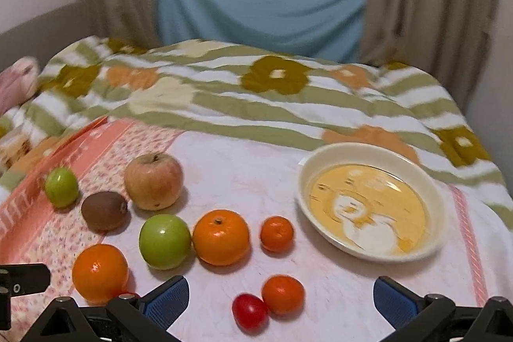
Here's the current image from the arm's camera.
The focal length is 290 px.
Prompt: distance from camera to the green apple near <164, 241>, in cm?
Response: 25.9 cm

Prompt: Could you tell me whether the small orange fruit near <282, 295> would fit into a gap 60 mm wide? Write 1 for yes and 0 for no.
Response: 1

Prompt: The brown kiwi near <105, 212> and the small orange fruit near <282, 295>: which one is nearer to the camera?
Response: the small orange fruit

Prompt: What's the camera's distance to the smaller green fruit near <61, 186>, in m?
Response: 0.304 m

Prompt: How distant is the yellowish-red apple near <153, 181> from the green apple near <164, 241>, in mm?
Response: 79 mm

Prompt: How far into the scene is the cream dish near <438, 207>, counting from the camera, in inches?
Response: 13.5 in

